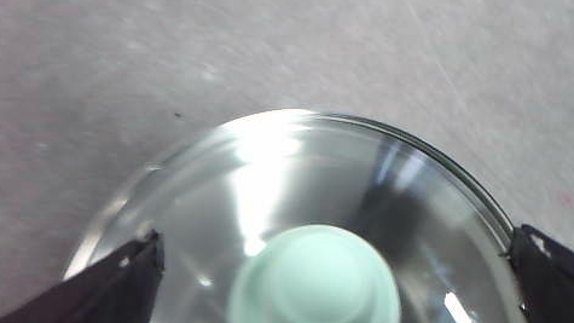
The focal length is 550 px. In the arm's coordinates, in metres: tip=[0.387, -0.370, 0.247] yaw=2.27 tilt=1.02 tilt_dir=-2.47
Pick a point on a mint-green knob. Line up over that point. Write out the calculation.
Mint-green knob: pixel (314, 300)
Spot straight below the gripper: (340, 284)
Offset right in the image ≈ -0.007 m
Offset up in the image ≈ -0.003 m
Image right, in the arm's axes = (cos(yaw), sin(yaw)) = (cos(2.27), sin(2.27)) = (-0.644, 0.765)
Image up, in the arm's axes = (-sin(yaw), cos(yaw)) = (-0.765, -0.644)
Move = offset right × image right + offset up × image up = -0.007 × (-0.644, 0.765) + (-0.003) × (-0.765, -0.644) = (0.007, -0.003) m
New position = tip + move = (0.387, -0.370) + (0.007, -0.003) = (0.394, -0.373) m
Length of the move = √(0.007² + (-0.003)²) = 0.008 m
Lined up before the move (within 0.02 m)? 0.008 < 0.02, so yes
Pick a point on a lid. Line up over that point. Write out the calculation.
Lid: pixel (264, 176)
Spot straight below the gripper: (340, 284)
Offset right in the image ≈ -0.028 m
Offset up in the image ≈ 0.056 m
Image right, in the arm's axes = (cos(yaw), sin(yaw)) = (cos(2.27), sin(2.27)) = (-0.644, 0.765)
Image up, in the arm's axes = (-sin(yaw), cos(yaw)) = (-0.765, -0.644)
Move = offset right × image right + offset up × image up = -0.028 × (-0.644, 0.765) + 0.056 × (-0.765, -0.644) = (-0.025, -0.057) m
New position = tip + move = (0.387, -0.370) + (-0.025, -0.057) = (0.362, -0.427) m
Length of the move = √((-0.025)² + (-0.057)²) = 0.062 m
Lined up before the move (within 0.02 m)? 0.062 ≥ 0.02, so no
